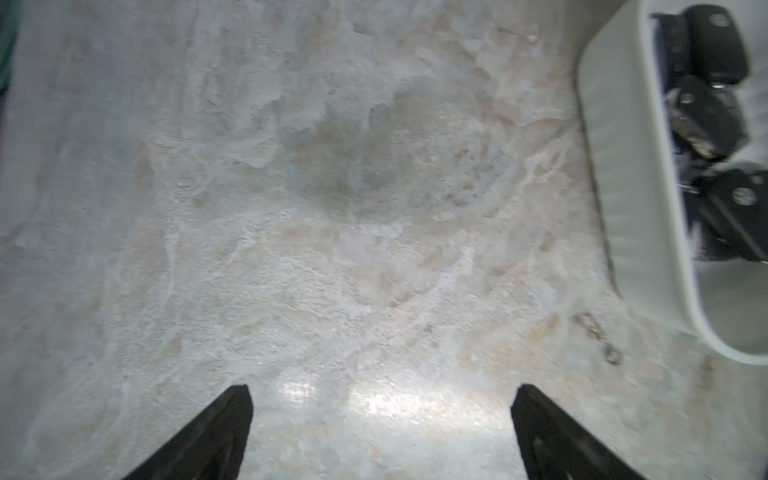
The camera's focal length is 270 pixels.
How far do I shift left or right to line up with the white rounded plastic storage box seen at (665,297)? 18.5 centimeters to the right
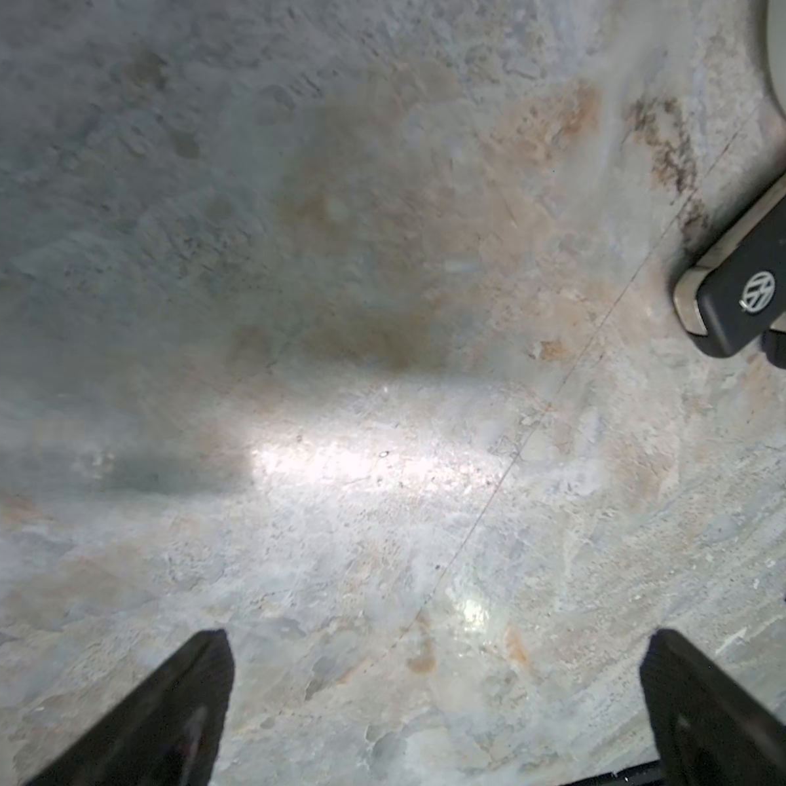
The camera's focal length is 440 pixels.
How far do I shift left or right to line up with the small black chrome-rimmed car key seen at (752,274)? 10.0 centimeters to the right
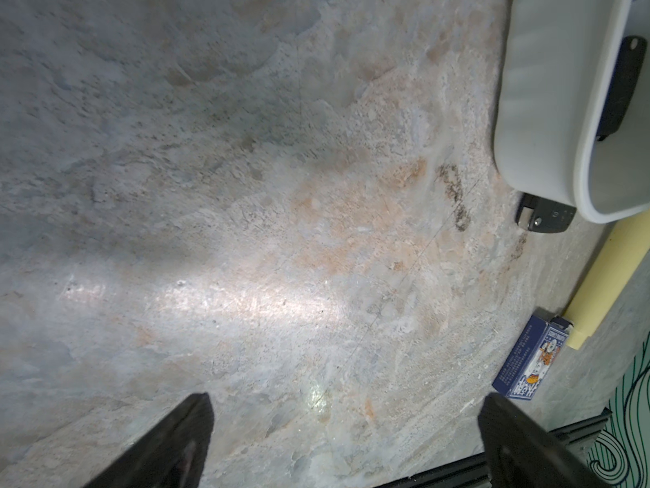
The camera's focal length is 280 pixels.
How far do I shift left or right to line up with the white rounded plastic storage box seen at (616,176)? 20.6 centimeters to the right
